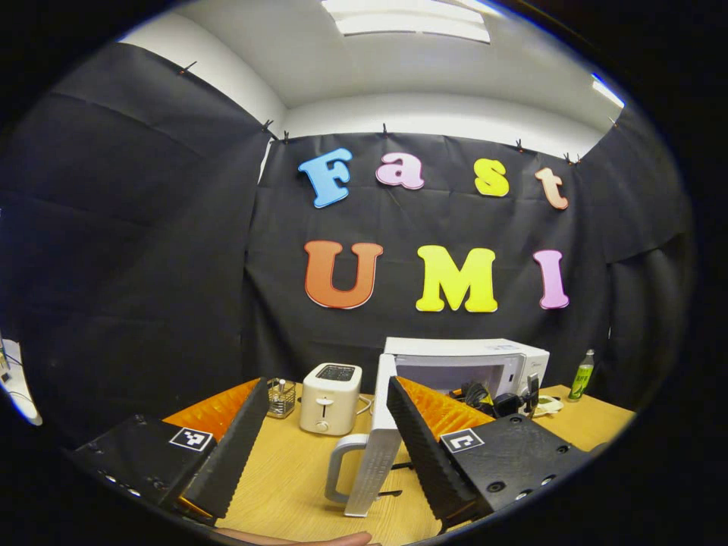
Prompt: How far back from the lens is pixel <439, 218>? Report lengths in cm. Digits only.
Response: 96.3

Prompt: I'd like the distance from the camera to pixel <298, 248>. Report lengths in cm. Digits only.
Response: 95.4

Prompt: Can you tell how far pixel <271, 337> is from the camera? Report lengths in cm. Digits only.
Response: 88.4

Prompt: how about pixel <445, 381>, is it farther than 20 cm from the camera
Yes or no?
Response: Yes.

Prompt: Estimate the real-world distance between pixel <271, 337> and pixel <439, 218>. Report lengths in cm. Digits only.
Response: 88.4

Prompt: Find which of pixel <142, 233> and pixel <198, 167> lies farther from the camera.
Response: pixel <198, 167>

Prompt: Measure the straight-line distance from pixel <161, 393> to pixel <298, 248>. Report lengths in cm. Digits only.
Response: 83.7

